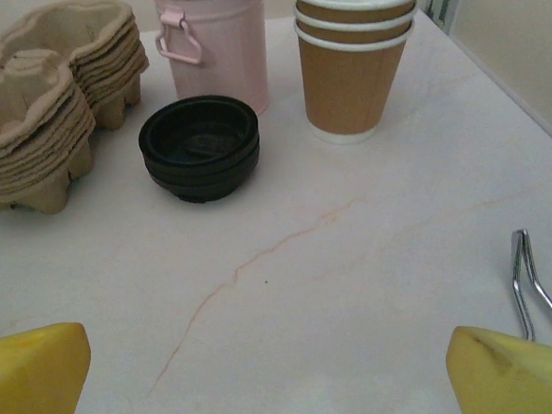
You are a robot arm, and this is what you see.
Determine whether the point at (435,269) is positioned farther from the camera than the point at (23,40).
Answer: No.
Measured from the camera, is the point at (369,29) farther than the point at (121,25)?
Answer: No.
How far is the point at (3,332) from me, looking through this camera (millimeters)? No need to be exact. Write numbers in words.
Answer: Two hundred seventeen millimetres.
Of the two, the point at (420,327) and the point at (502,208), which is closest to the camera?
Answer: The point at (420,327).
distance the point at (435,269) and the point at (369,29)
Measure in millimeters. No need to be exact. Write numbers in words.
Answer: One hundred fifty-nine millimetres.
